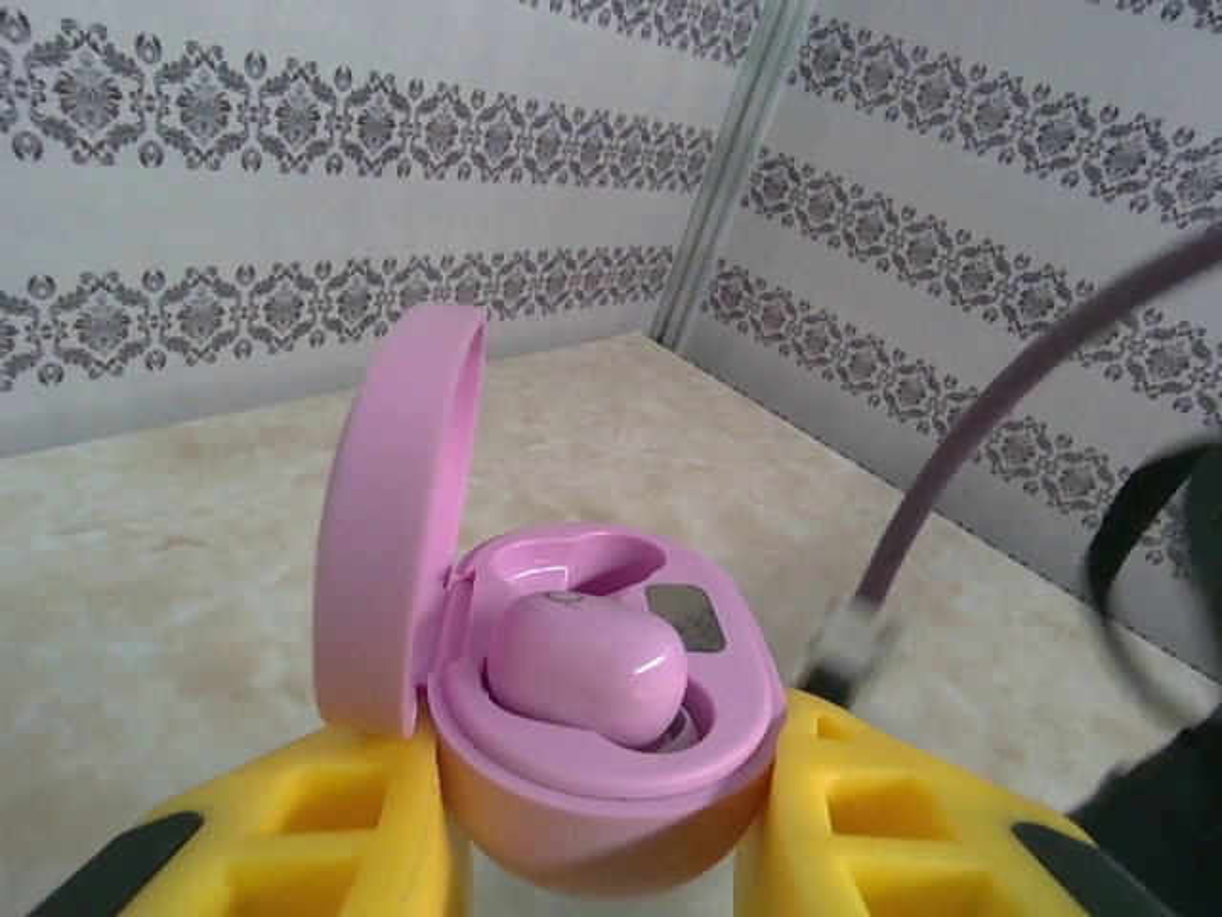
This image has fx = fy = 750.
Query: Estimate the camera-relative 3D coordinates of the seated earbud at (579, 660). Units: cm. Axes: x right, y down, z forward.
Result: (-0.2, 1.9, 7.5)
